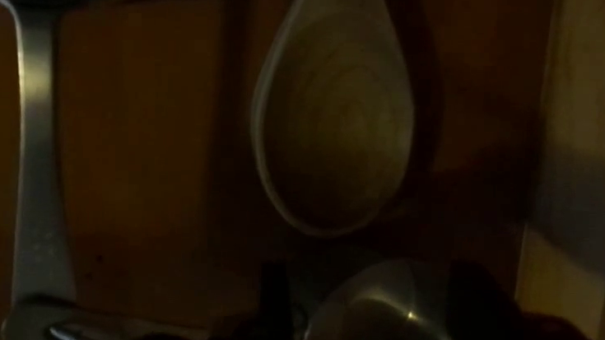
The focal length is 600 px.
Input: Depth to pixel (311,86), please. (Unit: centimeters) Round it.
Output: ~20 cm
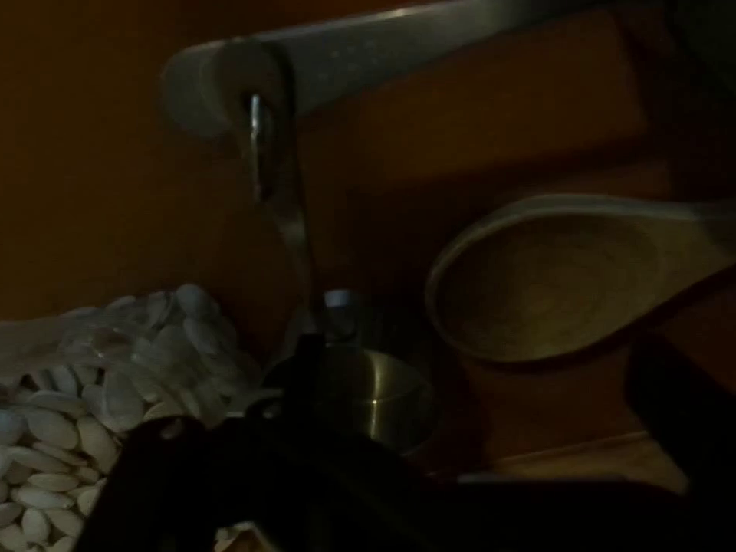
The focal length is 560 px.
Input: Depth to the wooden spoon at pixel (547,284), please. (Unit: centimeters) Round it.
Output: ~18 cm
